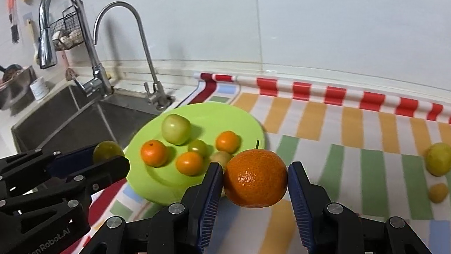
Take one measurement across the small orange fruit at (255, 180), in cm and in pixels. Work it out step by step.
Real span: about 3.4 cm
Edge pixels: (255, 148), (255, 207)
Span in the image = 207 - 148 = 59 px
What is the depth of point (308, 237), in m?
0.070
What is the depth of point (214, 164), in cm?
11.7
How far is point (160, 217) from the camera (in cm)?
6.9
